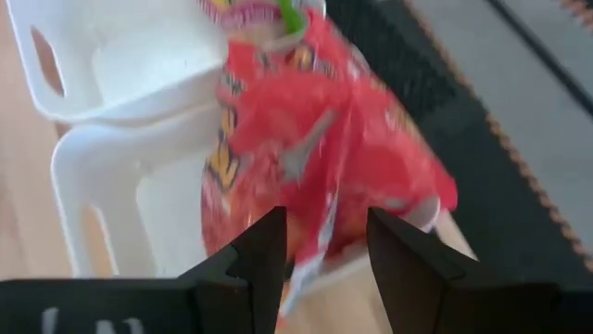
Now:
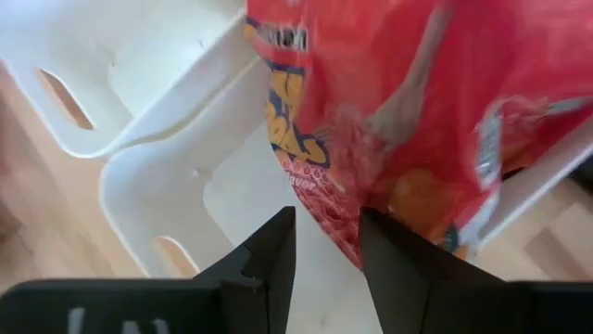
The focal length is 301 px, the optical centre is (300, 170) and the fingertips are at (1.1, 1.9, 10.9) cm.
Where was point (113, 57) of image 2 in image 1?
[103, 44]
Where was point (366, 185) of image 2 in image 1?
[249, 210]
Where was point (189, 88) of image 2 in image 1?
[162, 100]
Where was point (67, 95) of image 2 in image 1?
[51, 60]
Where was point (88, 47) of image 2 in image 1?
[86, 26]
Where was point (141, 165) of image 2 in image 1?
[98, 142]
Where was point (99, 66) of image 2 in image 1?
[89, 45]
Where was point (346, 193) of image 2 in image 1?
[229, 216]
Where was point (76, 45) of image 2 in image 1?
[77, 22]
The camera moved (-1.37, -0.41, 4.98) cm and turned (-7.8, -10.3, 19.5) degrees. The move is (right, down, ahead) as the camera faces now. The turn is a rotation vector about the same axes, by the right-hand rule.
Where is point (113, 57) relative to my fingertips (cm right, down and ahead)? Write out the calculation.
Match in image 1: (103, 44)
Lens distortion: small
Corrected for the turn = (103, 44) rotated by (7.8, 10.3, -19.5) degrees = (130, 72)
Shift in x = 130 − 113 = 17 px
Pixels from centre = 130 − 300 = -170 px
Depth = (focal length × move right − pixels from centre × move ahead) ÷ shift = (301 × (-1.37) − (-170) × 4.98) ÷ 17 = (-412.37 − (-846.6)) ÷ 17 = 434.23 ÷ 17 = 25.5 cm
Right of the camera ≈ -16.0 cm
Down from the camera ≈ -9.7 cm
Offset = (right, down, depth) − fingertips = (-16.0, -9.7, 25.5) − (1.1, 1.9, 10.9) = (-17.1, -11.6, 14.6) cm
Between the fingers? no
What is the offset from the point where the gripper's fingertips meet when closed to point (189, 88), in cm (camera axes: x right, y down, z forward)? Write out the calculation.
Match in image 1: (162, 100)
Lens distortion: small
Corrected for the turn = (162, 100) rotated by (7.8, 10.3, -19.5) degrees = (198, 103)
Shift in y = 103 − 88 = 15 px
Pixels from centre = 103 − 170 = -67 px
Depth = (focal length × move down − pixels from centre × move ahead) ÷ shift = (301 × (-0.41) − (-67) × 4.98) ÷ 15 = (-123.41 − (-333.66)) ÷ 15 = 210.25 ÷ 15 = 14.0 cm
Right of the camera = (x − centre x) × depth ÷ focal length = (189 − 300) × 14.0 ÷ 301 = -5.2 cm
Down from the camera = (y − centre y) × depth ÷ focal length = (88 − 170) × 14.0 ÷ 301 = -3.8 cm
Offset = (right, down, depth) − fingertips = (-5.2, -3.8, 14.0) − (1.1, 1.9, 10.9) = (-6.3, -5.7, 3.1) cm
Between the fingers? no
